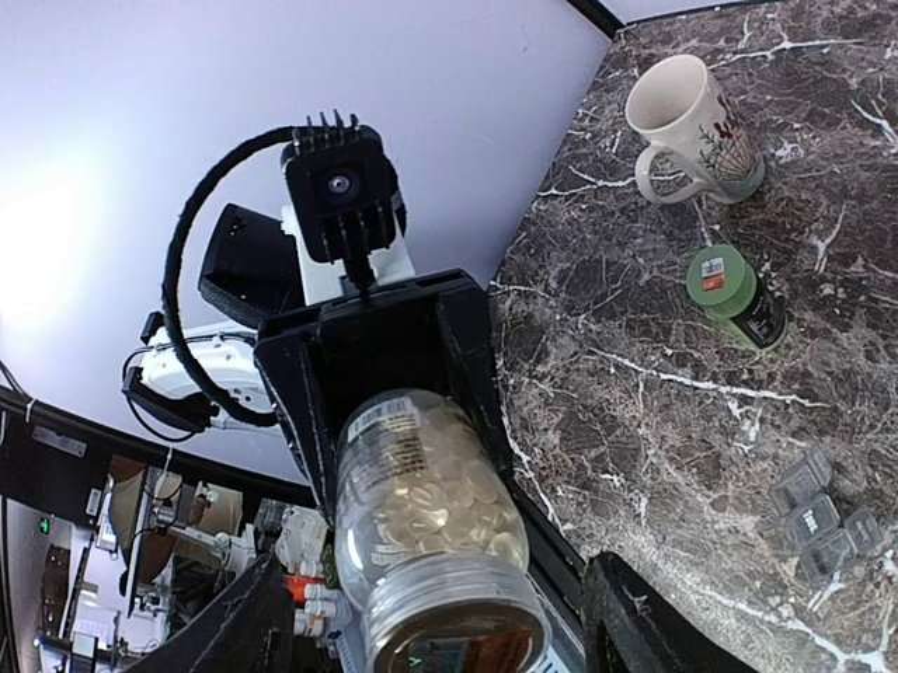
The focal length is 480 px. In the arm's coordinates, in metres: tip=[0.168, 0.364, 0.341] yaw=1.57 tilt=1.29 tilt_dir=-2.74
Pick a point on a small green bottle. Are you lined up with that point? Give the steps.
Small green bottle: at (724, 286)
Going straight down, the gripper lands at: (437, 581)
Gap right in the image ~ 0.031 m
Gap up in the image ~ 0.190 m
Image right, in the arm's axes = (cos(yaw), sin(yaw)) = (cos(1.57), sin(1.57)) = (0.001, 1.000)
Image up, in the arm's axes = (-sin(yaw), cos(yaw)) = (-1.000, 0.001)
Move = gap right * image right + gap up * image up = 0.031 * (0.001, 1.000) + 0.190 * (-1.000, 0.001) = (-0.190, 0.031) m
Goal = tip + move = (0.168, 0.364) + (-0.190, 0.031) = (-0.022, 0.395) m
Length of the move = sqrt((-0.190)**2 + 0.031**2) = 0.193 m
Lined up (within 0.02 m)? 0.193 >= 0.02, so no
